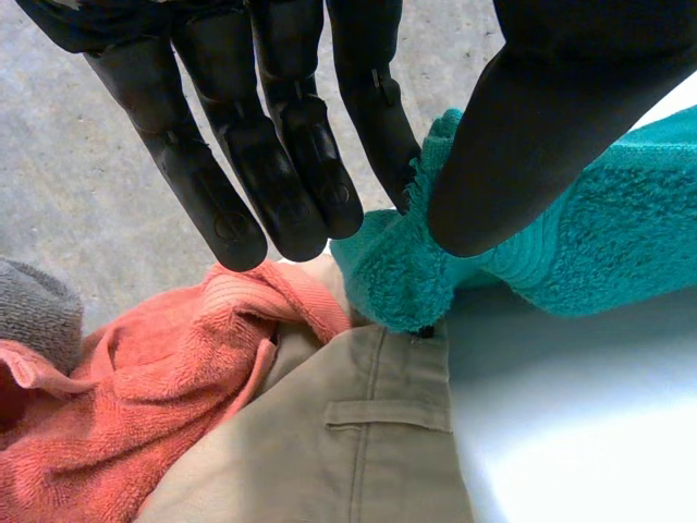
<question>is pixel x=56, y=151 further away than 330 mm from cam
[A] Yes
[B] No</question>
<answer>[A]</answer>
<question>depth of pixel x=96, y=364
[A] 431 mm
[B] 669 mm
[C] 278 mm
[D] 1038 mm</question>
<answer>[C]</answer>
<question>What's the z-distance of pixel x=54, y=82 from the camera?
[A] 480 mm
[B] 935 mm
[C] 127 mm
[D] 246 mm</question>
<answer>[A]</answer>
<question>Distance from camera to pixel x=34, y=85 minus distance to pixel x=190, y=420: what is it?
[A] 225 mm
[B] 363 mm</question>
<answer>[A]</answer>
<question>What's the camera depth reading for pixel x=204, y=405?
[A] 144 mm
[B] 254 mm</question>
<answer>[B]</answer>
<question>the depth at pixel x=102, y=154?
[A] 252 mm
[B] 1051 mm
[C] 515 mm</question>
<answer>[C]</answer>
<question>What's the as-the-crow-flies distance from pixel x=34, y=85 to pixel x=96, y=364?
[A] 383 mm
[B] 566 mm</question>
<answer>[A]</answer>
